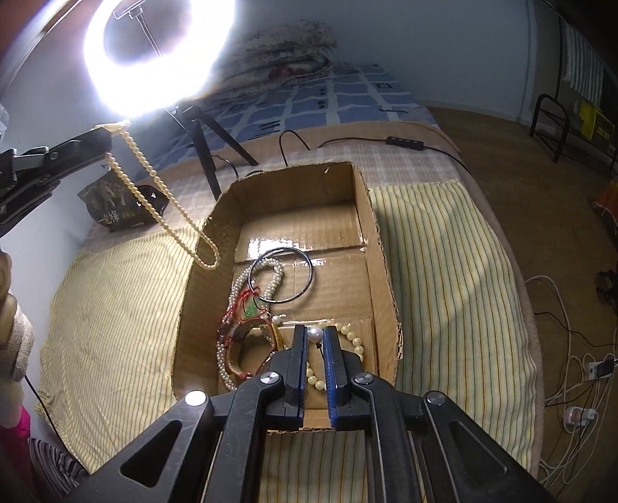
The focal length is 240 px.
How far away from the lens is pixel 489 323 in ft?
0.599

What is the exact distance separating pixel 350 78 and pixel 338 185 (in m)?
0.892

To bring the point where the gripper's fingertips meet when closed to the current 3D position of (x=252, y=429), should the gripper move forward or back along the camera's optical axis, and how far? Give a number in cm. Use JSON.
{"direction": "back", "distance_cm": 7.5}

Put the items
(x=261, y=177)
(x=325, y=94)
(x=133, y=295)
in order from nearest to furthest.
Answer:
(x=261, y=177) < (x=133, y=295) < (x=325, y=94)

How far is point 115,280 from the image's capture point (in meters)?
0.335

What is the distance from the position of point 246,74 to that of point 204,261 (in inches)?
40.21

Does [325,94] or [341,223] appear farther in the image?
[325,94]

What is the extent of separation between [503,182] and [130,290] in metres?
1.279

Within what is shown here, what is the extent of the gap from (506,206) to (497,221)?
2.142ft

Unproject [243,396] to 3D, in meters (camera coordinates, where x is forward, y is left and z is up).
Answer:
(0.068, 0.022, -0.042)

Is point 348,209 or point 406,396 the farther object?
point 348,209

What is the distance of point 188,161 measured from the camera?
1.711 feet

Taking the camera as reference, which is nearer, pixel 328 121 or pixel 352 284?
pixel 352 284

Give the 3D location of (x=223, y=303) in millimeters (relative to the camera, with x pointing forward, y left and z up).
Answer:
(248, 96, -38)

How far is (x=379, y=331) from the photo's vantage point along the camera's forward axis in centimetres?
19.3

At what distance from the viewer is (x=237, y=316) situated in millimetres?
241

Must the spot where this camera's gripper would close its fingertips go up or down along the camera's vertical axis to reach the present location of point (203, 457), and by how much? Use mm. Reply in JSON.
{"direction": "down", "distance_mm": 20}

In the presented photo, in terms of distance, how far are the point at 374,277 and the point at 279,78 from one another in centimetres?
104.7

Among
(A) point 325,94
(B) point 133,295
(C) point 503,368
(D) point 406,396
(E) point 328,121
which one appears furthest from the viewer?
(A) point 325,94

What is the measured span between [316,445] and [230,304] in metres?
0.166

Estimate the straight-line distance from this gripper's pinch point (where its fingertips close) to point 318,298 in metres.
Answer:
0.108

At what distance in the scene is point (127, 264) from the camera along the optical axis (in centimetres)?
34.8

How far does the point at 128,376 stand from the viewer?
22.9 centimetres

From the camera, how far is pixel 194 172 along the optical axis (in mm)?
472

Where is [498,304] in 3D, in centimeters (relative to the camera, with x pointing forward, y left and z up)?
(18.9, -19.6, -3.7)

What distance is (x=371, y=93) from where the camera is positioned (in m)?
0.619

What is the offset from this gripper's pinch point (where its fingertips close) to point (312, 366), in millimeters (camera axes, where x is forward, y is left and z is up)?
(68, 0, -50)
